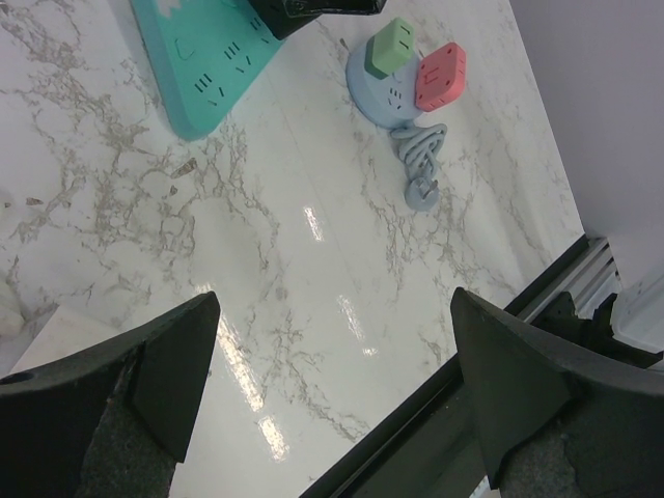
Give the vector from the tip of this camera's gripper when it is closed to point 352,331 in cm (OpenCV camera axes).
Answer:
(1.6, 6.3, 26.0)

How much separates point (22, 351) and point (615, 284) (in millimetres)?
897

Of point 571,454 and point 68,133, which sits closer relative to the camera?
point 571,454

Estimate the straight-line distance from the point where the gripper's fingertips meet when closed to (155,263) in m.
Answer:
0.214

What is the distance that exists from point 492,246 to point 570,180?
0.346 m

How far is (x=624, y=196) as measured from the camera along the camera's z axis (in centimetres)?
72.6

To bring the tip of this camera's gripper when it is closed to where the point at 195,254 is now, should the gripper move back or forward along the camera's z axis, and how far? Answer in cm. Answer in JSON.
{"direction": "forward", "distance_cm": 18.0}

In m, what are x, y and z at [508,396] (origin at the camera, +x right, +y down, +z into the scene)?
(0.042, 0.036, 0.100)

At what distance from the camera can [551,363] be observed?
82 mm

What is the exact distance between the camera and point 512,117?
63.2 centimetres

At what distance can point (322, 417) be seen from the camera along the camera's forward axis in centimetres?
37.8

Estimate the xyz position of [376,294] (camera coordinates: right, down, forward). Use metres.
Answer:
(0.040, 0.046, 0.433)

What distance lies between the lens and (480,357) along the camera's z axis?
119 mm

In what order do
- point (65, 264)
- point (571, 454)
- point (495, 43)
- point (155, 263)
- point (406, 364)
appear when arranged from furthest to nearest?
point (495, 43)
point (406, 364)
point (155, 263)
point (65, 264)
point (571, 454)

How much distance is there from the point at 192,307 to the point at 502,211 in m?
0.546

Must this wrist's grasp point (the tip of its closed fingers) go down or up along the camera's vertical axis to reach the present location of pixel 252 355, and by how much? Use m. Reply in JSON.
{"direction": "down", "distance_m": 0.071}

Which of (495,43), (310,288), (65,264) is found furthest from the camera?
(495,43)

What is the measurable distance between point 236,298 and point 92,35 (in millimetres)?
230

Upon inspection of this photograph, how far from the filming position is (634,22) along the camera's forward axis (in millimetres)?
624

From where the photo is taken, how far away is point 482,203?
56.0 cm

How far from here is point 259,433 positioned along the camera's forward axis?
34.2 centimetres

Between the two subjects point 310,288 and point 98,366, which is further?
point 310,288

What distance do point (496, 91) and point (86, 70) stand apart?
542mm

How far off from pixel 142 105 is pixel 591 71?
718mm

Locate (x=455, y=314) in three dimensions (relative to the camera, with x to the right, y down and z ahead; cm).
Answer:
(4.2, 2.3, 14.5)

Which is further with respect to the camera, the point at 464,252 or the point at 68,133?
the point at 464,252

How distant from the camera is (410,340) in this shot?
45.3 cm
